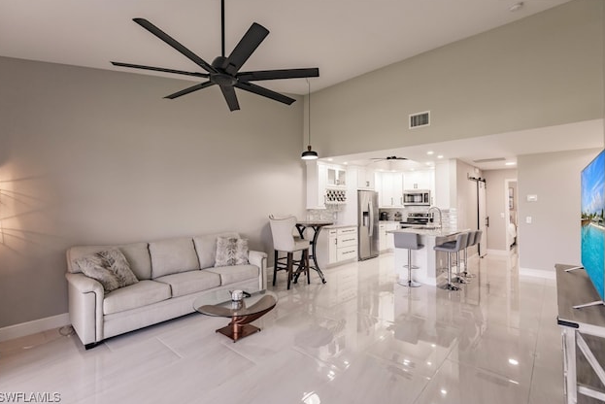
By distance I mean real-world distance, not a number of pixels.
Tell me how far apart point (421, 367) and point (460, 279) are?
129 inches

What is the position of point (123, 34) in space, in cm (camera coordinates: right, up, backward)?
(-197, 185, -317)

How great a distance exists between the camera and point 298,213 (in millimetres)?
6337

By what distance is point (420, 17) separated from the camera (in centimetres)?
355

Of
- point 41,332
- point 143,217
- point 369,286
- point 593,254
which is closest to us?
point 593,254

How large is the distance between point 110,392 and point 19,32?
3.51 metres

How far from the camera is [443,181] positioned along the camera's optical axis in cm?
635

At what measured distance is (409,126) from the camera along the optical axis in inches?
188

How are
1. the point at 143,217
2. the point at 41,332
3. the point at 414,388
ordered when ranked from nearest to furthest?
the point at 414,388 < the point at 41,332 < the point at 143,217

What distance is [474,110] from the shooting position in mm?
4109

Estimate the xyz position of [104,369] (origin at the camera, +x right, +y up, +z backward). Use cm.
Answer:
(-177, -150, -257)

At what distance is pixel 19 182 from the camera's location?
323 centimetres

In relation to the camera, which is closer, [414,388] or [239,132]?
[414,388]

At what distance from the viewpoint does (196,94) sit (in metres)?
4.69

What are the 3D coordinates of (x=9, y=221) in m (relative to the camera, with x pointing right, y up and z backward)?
(-3.22, -0.22, -3.16)

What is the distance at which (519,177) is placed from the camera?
5.65 m

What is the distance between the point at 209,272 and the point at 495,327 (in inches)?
143

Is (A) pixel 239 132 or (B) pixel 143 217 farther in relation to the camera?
(A) pixel 239 132

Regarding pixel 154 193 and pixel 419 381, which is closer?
pixel 419 381

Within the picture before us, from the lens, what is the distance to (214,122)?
16.1ft

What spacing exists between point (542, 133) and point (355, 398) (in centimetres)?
416

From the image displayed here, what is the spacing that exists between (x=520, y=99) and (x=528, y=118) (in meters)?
0.29

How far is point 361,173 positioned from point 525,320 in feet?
15.2
